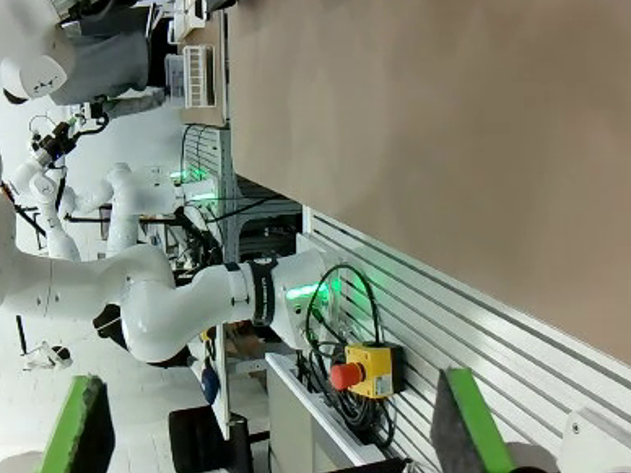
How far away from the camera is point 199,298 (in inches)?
40.75

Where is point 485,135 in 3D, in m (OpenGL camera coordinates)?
(0.130, 0.076, -0.432)

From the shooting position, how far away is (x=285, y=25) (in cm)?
83.9

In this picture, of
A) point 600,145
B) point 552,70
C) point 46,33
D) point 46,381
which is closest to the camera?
point 600,145

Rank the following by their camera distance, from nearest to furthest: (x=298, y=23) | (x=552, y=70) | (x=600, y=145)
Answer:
(x=600, y=145) < (x=552, y=70) < (x=298, y=23)

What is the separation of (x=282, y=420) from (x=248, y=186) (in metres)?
1.120

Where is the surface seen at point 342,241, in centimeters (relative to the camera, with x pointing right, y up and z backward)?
(4.9, -0.9, -105.6)

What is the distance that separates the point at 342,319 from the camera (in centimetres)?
107.3

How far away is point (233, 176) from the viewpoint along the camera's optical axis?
2.180 m

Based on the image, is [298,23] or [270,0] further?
[270,0]

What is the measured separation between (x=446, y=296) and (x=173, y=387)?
12.381 ft

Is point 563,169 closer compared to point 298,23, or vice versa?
point 563,169

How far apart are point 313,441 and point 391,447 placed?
245 millimetres

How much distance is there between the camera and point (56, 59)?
54.7 centimetres

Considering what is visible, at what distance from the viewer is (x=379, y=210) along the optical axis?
2.011 feet

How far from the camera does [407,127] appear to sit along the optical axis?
0.543 m

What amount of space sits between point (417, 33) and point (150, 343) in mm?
736

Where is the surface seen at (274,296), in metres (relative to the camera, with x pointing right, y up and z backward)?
(-0.076, -0.113, -1.094)

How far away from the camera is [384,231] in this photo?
1.991 ft

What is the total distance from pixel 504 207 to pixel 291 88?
1.642 feet

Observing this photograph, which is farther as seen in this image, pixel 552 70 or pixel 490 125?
pixel 490 125

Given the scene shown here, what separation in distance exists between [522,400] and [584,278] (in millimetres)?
306

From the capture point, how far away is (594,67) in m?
0.319
